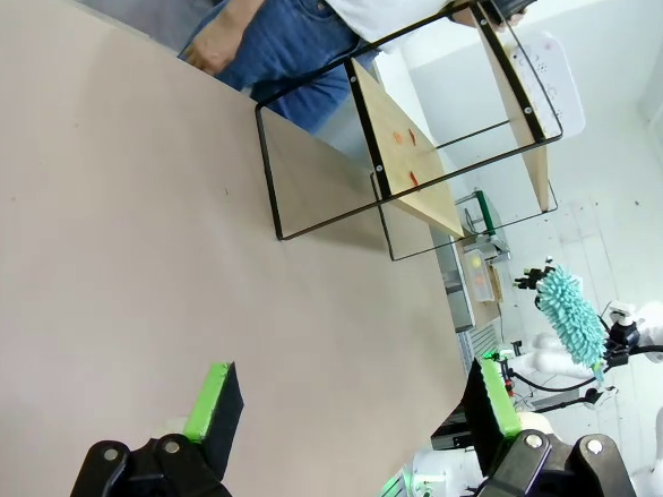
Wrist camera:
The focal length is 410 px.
I'd like the distance from the camera to point (582, 418). In millimetres, please. Answer in JSON. Answer: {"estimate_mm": 2914}
Is point (58, 419) further back in the scene than point (26, 75)? Answer in JSON. Answer: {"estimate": false}
From this vantage point, how far off is point (341, 249)? In millimetres, please. Answer in JSON. Answer: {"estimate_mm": 669}
Please report the distance between the lens and point (476, 179). In millimetres, please. Answer in JSON. Answer: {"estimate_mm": 3510}
How far away from the viewer does point (550, 48) sit? In millimetres, please. Answer in JSON. Answer: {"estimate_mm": 390}
How far is point (125, 150) from where the picture was taken? In millimetres, please. Answer in JSON. Answer: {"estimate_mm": 344}
